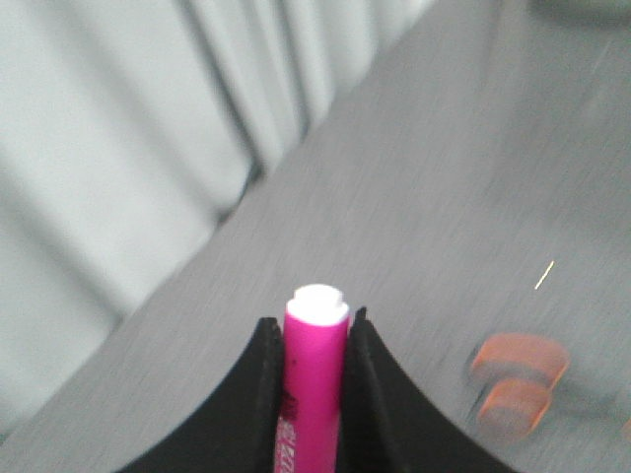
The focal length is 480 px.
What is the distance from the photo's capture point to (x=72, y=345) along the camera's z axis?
0.47 metres

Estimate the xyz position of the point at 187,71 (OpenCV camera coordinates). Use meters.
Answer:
(-0.128, -0.145, 0.486)

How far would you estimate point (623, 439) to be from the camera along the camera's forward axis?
331mm

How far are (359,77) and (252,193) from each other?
0.26 metres

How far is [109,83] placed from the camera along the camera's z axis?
41.1 centimetres

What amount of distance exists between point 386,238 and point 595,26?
45.6 cm

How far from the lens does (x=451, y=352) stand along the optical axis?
0.40 meters

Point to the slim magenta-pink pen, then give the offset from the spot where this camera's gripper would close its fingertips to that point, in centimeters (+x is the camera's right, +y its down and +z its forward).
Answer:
(315, 374), offset (0.0, 0.0, -1.5)

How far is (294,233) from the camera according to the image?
0.54m

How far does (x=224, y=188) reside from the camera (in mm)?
572

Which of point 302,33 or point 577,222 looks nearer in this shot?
point 577,222

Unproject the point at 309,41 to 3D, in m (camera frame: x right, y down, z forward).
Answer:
(-0.009, -0.218, 0.608)

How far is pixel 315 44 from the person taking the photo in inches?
24.19

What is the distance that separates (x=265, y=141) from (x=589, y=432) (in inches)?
16.88

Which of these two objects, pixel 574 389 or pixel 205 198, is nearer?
pixel 574 389

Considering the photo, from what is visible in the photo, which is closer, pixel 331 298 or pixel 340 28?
pixel 331 298

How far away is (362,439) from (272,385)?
0.059ft

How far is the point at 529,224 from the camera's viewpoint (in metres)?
0.48
